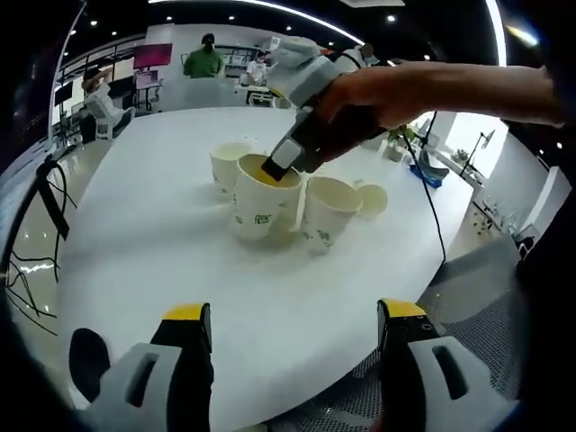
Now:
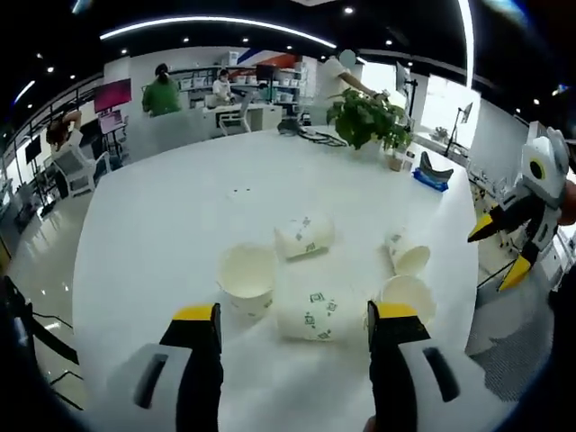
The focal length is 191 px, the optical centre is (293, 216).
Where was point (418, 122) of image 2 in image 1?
[442, 141]
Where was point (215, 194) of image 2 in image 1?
[229, 138]
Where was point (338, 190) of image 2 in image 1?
hidden
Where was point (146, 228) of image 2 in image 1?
[168, 148]
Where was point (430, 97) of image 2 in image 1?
[459, 120]
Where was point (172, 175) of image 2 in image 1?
[198, 123]
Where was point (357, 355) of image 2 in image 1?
[296, 249]
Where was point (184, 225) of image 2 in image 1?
[199, 150]
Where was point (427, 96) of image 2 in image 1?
[457, 118]
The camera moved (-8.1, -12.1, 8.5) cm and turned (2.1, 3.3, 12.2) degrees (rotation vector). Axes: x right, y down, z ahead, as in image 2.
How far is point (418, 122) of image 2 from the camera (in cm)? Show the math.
Same point in image 1: (442, 141)
Lens distortion: too large to triangulate
Depth ~ 399.8 cm
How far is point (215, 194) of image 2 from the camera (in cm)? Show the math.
Same point in image 1: (229, 138)
Lens distortion: too large to triangulate
Depth ~ 45.2 cm
